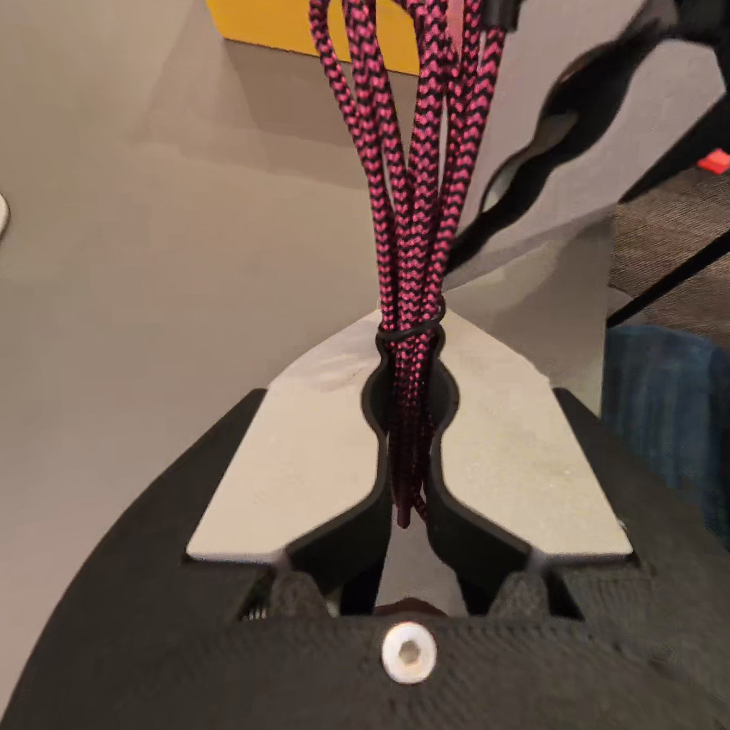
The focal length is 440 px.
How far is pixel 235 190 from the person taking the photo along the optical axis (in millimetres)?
325

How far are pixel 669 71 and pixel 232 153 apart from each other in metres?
0.301

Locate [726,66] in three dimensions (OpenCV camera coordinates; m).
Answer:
(0.098, -0.081, 0.105)

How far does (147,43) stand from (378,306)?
293mm

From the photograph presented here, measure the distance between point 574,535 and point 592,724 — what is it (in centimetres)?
2.4

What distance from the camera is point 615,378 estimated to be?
33.7cm

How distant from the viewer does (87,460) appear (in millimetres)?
276

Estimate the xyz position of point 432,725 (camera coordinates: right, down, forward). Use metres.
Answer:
(0.007, 0.036, 0.044)

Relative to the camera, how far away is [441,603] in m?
0.246

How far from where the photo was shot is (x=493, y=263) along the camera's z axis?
0.123 m

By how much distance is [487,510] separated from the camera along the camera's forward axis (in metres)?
0.068

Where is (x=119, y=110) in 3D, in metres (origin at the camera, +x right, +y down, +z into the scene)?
(-0.181, -0.192, 0.346)

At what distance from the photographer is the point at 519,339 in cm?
28.7

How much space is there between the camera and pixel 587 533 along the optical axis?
2.47 inches

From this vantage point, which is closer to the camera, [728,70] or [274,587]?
[274,587]

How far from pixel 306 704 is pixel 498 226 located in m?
0.107

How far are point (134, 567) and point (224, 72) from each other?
1.306ft

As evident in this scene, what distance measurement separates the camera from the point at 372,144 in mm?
82

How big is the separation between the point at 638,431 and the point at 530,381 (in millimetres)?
283
